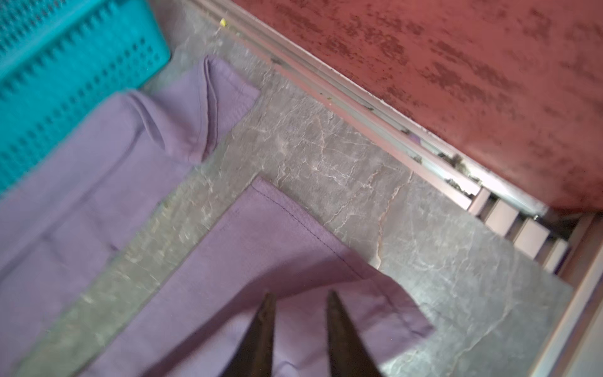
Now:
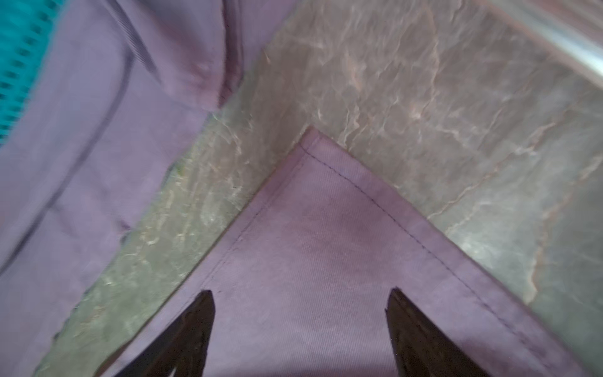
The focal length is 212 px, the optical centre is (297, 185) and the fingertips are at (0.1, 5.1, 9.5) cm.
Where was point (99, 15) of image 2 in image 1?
[124, 108]
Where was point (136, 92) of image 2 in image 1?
[139, 153]
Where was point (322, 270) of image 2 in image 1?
[263, 264]
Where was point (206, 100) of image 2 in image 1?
[193, 158]
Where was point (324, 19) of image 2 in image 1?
[266, 118]
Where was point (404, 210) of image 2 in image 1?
[309, 220]
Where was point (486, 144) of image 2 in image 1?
[349, 183]
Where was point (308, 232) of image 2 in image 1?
[255, 240]
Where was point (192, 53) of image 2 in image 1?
[187, 132]
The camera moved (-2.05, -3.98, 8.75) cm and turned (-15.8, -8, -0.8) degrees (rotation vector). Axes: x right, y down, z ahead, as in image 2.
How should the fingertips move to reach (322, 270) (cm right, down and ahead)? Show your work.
Match in image 1: (263, 264)
Lens distortion: small
Without the rotation = (263, 264) rotated by (15.8, 8, 0.8) degrees = (294, 201)
Disparity in y = 201 − 270 = -69 px
Pixels from centre = 201 − 185 = 16 px
Depth = (focal length × move down − pixels from centre × move ahead) ÷ disparity = (212 × (-3.98) − 16 × 8.75) ÷ (-69) = (-843.76 − 140) ÷ (-69) = -983.76 ÷ (-69) = 14.3 cm
Right of the camera ≈ 1.6 cm
Down from the camera ≈ 5.4 cm
From the fingertips = (right, down, depth) − fingertips = (1.6, 5.4, 14.3) − (0.1, 5.1, 9.5) = (1.5, 0.3, 4.8) cm
Would closing now pinch that exact spot? no
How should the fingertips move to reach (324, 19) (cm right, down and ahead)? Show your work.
Match in image 1: (266, 118)
Lens distortion: small
Without the rotation = (266, 118) rotated by (15.8, 8, 0.8) degrees = (295, 46)
Disparity in x = 295 − 324 = -29 px
Pixels from centre = 295 − 297 = -2 px
Depth = (focal length × move right − pixels from centre × move ahead) ÷ disparity = (212 × (-2.05) − (-2) × 8.75) ÷ (-29) = (-434.6 − (-17.5)) ÷ (-29) = -417.1 ÷ (-29) = 14.4 cm
Right of the camera ≈ 1.8 cm
Down from the camera ≈ -10.5 cm
From the fingertips = (right, down, depth) − fingertips = (1.8, -10.5, 14.4) − (0.1, 5.1, 9.5) = (1.7, -15.6, 4.9) cm
Would closing now pinch that exact spot? no
